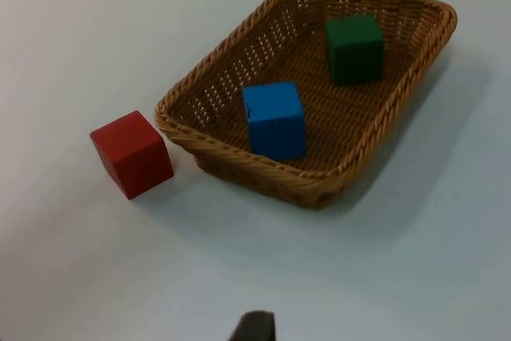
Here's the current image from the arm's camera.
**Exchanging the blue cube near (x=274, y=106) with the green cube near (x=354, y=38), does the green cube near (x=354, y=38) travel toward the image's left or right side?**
left

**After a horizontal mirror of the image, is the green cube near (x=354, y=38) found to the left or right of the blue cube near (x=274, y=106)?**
left

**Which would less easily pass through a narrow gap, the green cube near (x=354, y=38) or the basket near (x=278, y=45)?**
the basket

